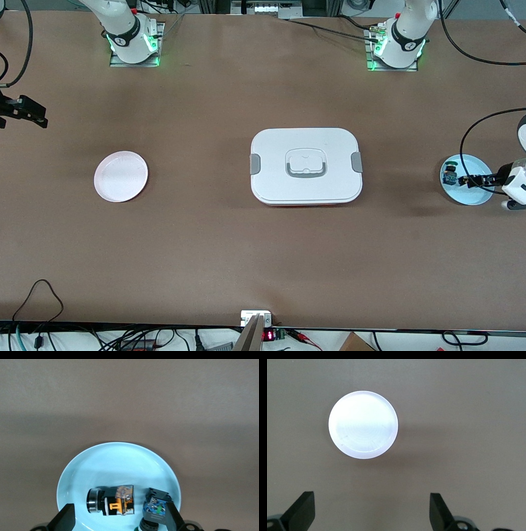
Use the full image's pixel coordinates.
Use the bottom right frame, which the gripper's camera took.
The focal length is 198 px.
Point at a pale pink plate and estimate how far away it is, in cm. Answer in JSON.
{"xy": [363, 424], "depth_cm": 53.3}
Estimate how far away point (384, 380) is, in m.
0.521
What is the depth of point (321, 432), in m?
0.541
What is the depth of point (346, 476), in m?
0.563
